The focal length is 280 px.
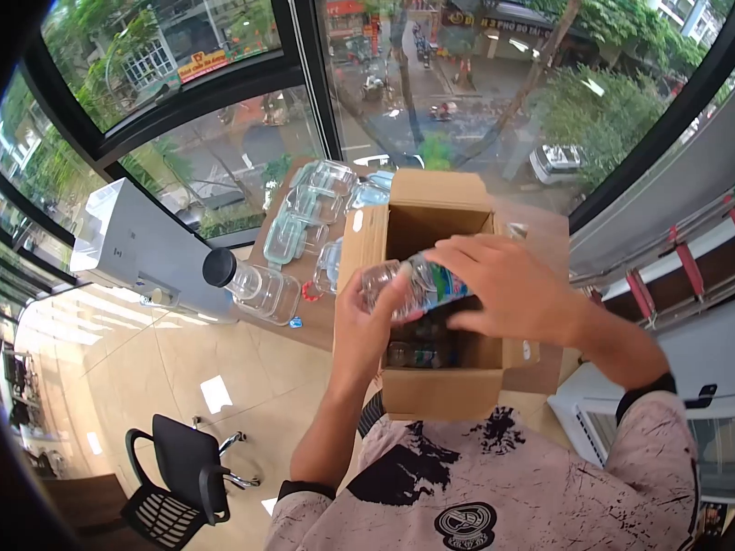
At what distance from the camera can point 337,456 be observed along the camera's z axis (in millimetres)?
323

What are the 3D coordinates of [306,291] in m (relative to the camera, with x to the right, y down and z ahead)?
(-0.168, 0.046, 0.761)

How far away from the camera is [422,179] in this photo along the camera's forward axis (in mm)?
435

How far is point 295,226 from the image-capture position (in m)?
0.80

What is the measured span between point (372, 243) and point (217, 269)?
0.33 meters

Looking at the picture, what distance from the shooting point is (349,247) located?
0.43 metres

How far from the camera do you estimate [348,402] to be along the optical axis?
0.29m

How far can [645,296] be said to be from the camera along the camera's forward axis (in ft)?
2.44

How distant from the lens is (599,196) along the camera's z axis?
0.83 metres

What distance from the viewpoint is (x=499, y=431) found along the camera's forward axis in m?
0.37

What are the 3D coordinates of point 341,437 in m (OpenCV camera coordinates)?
(-0.039, 0.202, 0.311)

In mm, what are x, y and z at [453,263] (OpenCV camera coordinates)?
(77, -10, 246)

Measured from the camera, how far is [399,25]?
10.003ft
